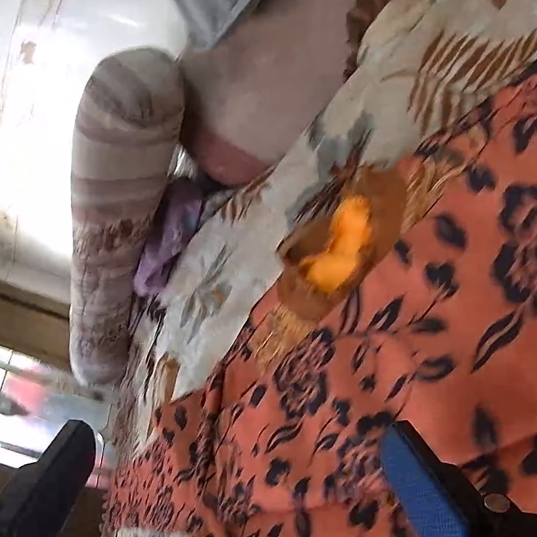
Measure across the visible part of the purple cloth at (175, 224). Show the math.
True span ≈ 22.3 cm
Edge pixels: (147, 296), (193, 180)
Span in pixels = √((193 − 147)² + (296 − 180)²) = 125 px
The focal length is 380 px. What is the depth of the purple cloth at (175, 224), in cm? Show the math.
Distance from the camera = focal length × true span ÷ span in pixels = 380 × 22.3 ÷ 125 = 67.8 cm
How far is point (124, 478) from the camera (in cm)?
67.7
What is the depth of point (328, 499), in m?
0.21
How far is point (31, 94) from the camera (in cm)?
72.2
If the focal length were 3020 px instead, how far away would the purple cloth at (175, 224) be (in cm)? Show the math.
Distance from the camera = focal length × true span ÷ span in pixels = 3020 × 22.3 ÷ 125 = 538.8 cm
